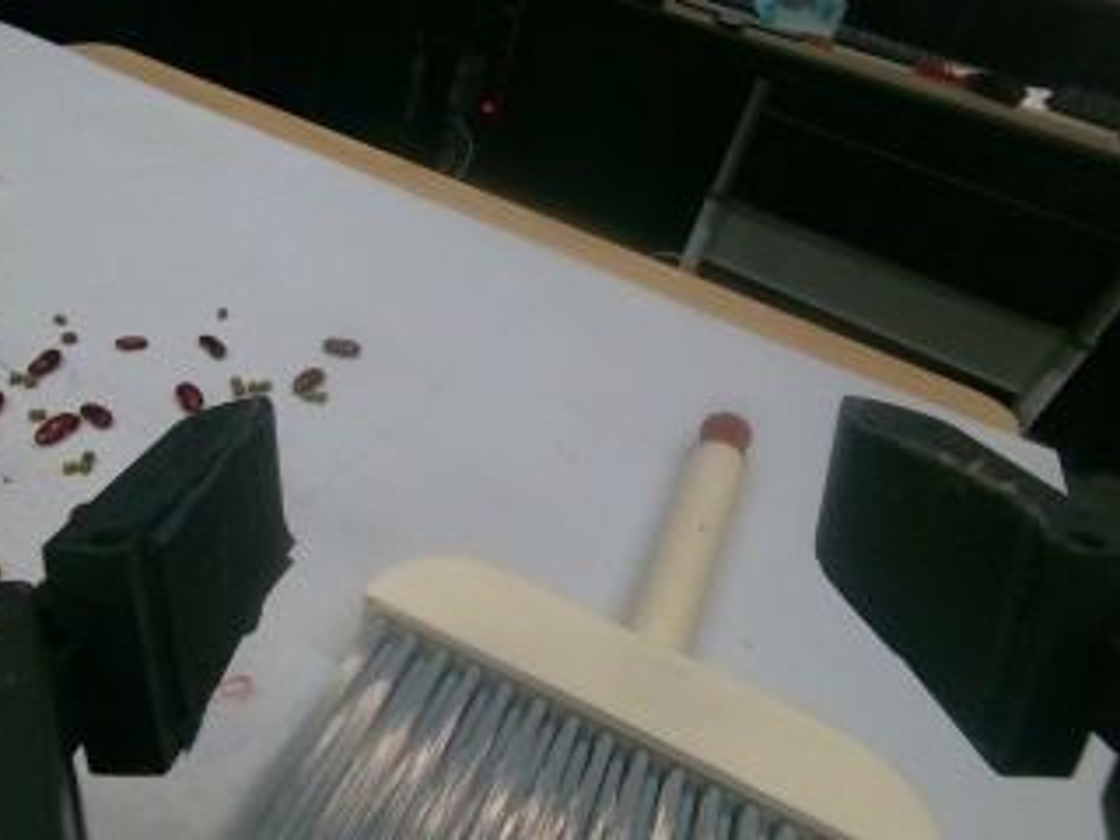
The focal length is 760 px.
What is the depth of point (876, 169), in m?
1.532
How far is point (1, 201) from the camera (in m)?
0.383
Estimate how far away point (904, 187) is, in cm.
152.6
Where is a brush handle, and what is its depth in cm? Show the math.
Pixel: (708, 495)
Endpoints: (665, 519), (724, 540)
Apparent size = √((724 − 665)² + (540 − 519)²) = 63 px
Real size ≈ 2.3 cm
Depth = focal length × real size ÷ apparent size = 760 × 2.3 ÷ 63 = 27.7 cm
